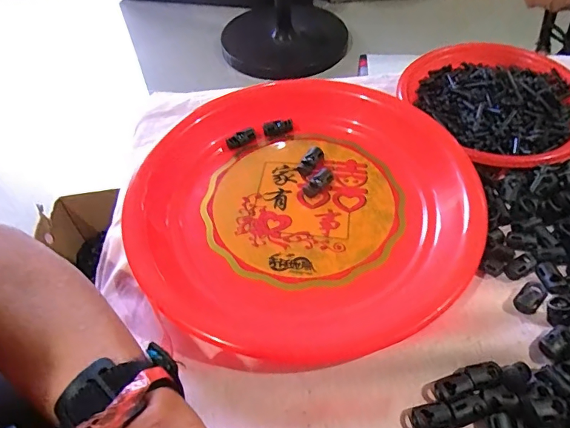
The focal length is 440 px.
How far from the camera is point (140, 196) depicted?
0.354m

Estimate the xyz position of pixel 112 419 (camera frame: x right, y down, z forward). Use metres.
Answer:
(-0.075, 0.089, 0.191)

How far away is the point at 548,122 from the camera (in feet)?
1.199

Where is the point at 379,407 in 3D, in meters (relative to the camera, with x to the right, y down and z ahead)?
(0.055, 0.113, 0.256)

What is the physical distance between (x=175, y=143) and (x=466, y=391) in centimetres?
28.8

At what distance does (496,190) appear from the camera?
34.5cm

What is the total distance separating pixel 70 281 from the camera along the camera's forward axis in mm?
254

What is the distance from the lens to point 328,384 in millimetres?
264

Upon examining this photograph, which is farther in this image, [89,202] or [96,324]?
[89,202]

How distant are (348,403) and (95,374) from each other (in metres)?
0.141

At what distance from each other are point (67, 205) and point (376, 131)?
614 millimetres

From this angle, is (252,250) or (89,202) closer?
(252,250)

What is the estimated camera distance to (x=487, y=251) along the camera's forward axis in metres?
0.302

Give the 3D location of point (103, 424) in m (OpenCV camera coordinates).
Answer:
(-0.078, 0.091, 0.190)

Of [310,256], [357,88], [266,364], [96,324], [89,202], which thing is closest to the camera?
[96,324]

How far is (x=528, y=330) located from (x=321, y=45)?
4.354ft

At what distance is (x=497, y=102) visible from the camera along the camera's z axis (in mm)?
380

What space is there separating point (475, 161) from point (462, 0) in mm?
1373

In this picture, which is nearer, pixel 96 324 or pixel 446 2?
pixel 96 324

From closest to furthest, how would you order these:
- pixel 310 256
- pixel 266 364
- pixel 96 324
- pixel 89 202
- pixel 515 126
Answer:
pixel 96 324
pixel 266 364
pixel 310 256
pixel 515 126
pixel 89 202

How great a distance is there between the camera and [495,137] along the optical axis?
0.366m

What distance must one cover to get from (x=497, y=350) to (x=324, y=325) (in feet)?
0.347

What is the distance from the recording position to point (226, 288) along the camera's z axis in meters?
0.301
